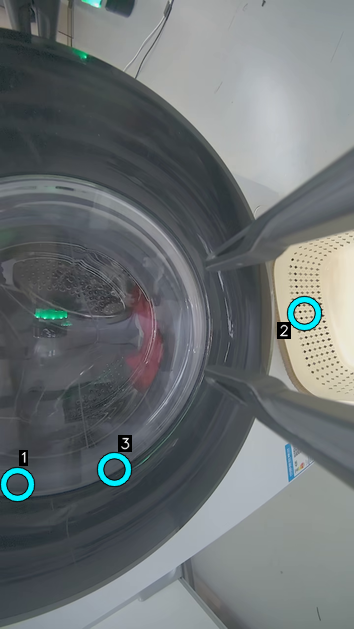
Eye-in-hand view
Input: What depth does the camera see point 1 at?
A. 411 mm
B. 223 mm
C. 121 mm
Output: B.
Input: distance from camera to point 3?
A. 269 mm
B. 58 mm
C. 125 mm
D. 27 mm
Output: A.
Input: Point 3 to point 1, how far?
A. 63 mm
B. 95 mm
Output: B.
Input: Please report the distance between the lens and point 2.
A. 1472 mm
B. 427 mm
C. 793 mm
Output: B.
